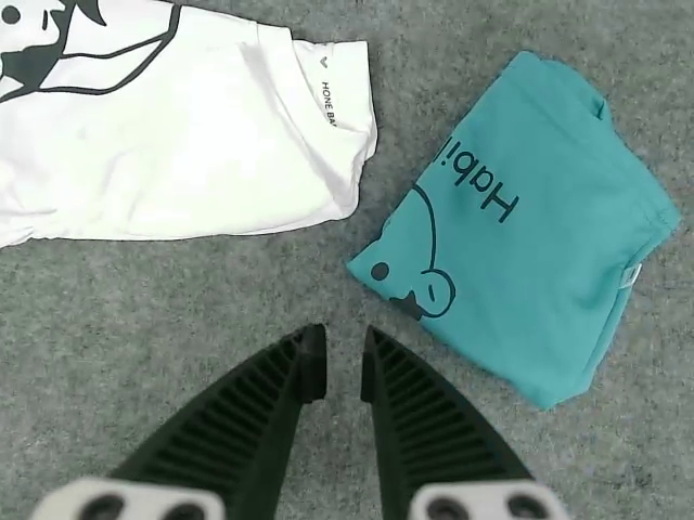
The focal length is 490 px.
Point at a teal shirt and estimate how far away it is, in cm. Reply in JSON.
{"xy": [512, 249], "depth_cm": 28.8}
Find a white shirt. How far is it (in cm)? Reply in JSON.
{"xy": [169, 121], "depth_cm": 26.8}
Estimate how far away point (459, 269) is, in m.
0.287
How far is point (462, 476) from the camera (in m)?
0.082
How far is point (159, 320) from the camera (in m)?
0.273
